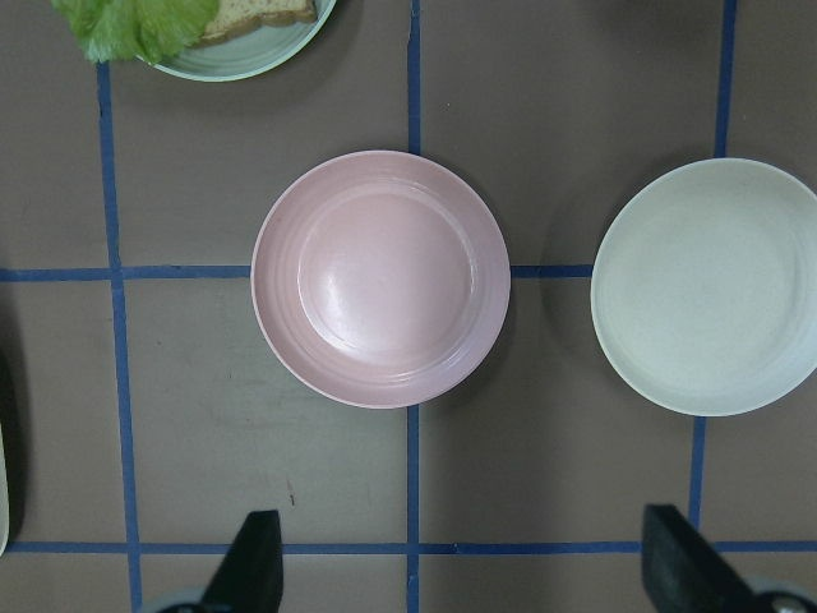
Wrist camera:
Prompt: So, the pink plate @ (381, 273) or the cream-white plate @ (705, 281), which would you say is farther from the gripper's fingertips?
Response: cream-white plate

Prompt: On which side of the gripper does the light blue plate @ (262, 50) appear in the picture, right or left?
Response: left

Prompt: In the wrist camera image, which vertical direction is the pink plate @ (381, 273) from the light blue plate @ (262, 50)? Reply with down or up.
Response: down

